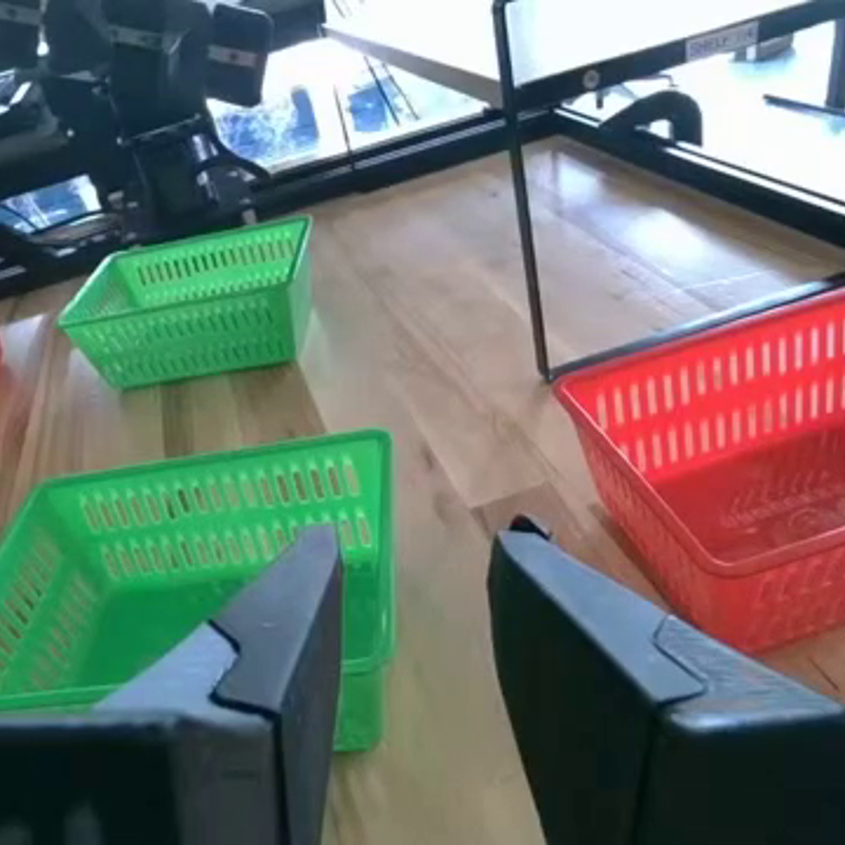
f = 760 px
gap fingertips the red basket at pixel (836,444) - 10.9in
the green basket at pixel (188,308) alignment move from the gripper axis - 4.2in to the left, 1.6in down
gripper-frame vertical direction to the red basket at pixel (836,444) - down
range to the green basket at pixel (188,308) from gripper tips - 14.5in
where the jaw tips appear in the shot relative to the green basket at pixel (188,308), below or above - below
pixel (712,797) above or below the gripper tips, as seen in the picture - below
